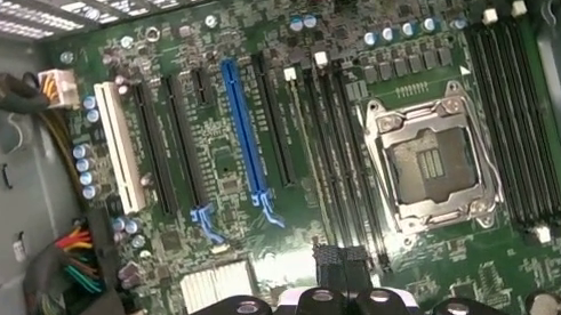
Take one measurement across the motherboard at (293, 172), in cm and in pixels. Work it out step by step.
Physical size ≈ 31.0 cm
Edges: (112, 217), (549, 110)
Size in pixels = √((549 - 112)² + (217 - 110)²) = 450 px
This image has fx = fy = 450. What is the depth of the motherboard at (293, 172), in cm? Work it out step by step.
Depth = focal length · physical size / size in pixels = 450 · 31.0 / 450 = 31.0 cm
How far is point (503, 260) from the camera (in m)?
0.31
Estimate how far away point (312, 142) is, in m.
0.31
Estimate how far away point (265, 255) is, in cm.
30.8
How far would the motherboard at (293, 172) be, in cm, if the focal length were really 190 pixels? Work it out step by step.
Depth = focal length · physical size / size in pixels = 190 · 31.0 / 450 = 13.1 cm
